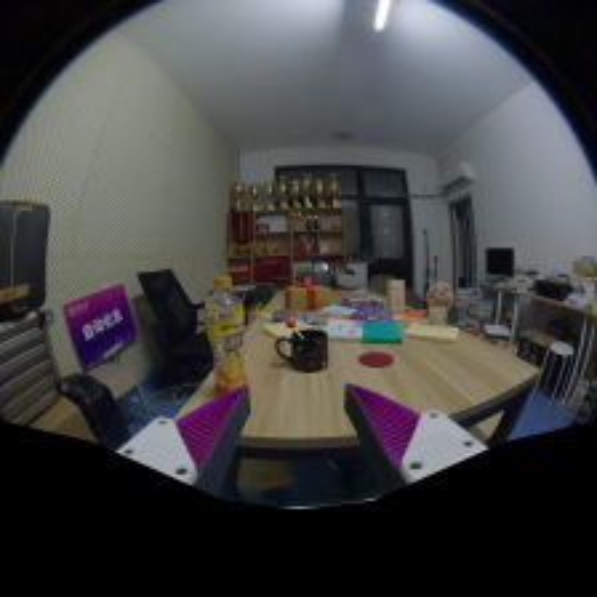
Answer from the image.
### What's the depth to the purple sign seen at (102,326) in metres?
about 1.02 m

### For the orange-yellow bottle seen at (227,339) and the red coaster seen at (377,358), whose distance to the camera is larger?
the red coaster

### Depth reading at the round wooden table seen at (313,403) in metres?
about 0.38 m

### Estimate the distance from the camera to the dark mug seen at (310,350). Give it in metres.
about 0.50 m

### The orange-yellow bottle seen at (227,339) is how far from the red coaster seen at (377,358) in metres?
about 0.38 m

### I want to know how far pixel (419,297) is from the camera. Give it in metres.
about 3.25 m

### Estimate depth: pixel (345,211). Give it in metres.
about 3.52 m

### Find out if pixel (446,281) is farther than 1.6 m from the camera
yes

